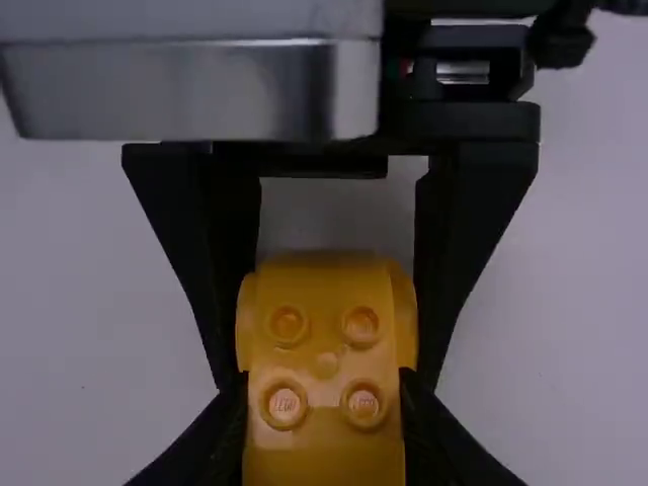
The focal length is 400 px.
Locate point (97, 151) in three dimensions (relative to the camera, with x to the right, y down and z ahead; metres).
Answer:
(-0.113, -0.048, 0.196)

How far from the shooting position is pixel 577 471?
119mm

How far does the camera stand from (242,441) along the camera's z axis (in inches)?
2.96

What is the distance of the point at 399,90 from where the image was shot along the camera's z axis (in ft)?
0.276

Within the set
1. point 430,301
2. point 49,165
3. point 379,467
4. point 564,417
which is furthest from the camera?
point 49,165

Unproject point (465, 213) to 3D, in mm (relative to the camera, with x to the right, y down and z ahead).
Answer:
(32, -8, 90)

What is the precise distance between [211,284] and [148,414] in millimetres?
64

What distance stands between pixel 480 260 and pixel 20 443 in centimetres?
15.6

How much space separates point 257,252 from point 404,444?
0.101 m

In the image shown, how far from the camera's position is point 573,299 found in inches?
5.72

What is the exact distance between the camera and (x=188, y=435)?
63mm

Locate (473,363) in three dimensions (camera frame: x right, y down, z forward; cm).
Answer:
(5.1, 4.0, 13.6)

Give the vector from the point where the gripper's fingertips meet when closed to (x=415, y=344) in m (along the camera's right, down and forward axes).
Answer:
(0.021, -0.012, 0.000)

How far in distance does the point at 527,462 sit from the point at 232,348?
0.096m

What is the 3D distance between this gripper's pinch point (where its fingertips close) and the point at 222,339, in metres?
0.035

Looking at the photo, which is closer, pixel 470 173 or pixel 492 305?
pixel 470 173

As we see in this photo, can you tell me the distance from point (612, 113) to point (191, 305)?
8.24 inches

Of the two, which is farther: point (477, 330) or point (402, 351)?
point (477, 330)

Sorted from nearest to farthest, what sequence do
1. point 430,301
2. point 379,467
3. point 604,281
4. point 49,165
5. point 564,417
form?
point 379,467
point 430,301
point 564,417
point 604,281
point 49,165

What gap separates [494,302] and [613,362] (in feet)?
0.138

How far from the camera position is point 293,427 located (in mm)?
79

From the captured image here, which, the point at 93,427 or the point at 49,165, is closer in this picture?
the point at 93,427

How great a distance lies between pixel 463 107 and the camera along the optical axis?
0.080 m

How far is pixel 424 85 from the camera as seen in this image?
8.5 cm

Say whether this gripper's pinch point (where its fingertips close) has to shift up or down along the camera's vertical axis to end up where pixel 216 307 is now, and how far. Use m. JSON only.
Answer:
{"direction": "up", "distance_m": 0.019}

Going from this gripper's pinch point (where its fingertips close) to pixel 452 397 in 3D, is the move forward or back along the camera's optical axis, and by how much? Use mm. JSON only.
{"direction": "forward", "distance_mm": 36}

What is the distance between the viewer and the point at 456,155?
8.6 cm
